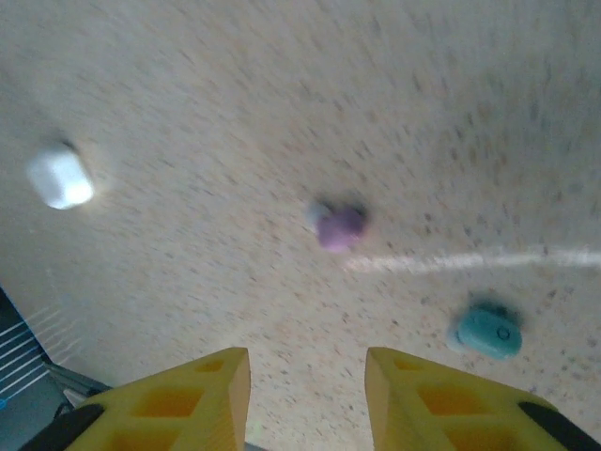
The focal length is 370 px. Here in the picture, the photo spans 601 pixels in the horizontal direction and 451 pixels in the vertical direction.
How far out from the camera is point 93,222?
0.981 feet

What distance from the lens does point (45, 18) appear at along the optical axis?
21.2cm

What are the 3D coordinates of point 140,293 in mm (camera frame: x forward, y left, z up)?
(310, 137, -54)

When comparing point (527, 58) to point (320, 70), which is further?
point (320, 70)

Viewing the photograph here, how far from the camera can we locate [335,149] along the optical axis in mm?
144

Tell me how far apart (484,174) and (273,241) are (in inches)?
4.08

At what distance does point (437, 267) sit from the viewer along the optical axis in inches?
5.60

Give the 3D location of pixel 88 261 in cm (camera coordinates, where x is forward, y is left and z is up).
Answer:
(34.4, 20.1, -3.1)

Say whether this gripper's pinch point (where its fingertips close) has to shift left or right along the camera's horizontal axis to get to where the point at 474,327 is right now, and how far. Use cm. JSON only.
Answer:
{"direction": "right", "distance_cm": 6.1}

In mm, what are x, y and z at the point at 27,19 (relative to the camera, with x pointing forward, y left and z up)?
(222, 167, 128)

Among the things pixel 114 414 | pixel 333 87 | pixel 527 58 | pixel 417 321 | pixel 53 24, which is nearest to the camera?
pixel 114 414

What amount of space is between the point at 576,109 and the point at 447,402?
8.4 centimetres

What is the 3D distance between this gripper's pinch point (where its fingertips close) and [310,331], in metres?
0.113

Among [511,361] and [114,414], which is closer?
[114,414]

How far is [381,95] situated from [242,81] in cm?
6.2

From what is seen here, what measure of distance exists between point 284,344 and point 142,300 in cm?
15.6

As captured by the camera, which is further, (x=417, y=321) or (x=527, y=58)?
(x=417, y=321)

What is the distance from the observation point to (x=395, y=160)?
0.132m

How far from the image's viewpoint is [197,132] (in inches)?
7.22

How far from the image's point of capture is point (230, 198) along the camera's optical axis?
0.192m

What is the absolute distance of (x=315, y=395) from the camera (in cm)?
22.8

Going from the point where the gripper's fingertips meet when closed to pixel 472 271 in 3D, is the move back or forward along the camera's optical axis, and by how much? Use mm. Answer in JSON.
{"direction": "forward", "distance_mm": 42}

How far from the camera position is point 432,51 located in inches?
4.35

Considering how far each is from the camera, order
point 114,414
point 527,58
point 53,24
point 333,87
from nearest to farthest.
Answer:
point 114,414 → point 527,58 → point 333,87 → point 53,24

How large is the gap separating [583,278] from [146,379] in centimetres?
12.8

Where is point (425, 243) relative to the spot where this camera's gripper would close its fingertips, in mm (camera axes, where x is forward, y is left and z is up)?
(48, -46, 29)

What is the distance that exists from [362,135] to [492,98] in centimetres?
4.4
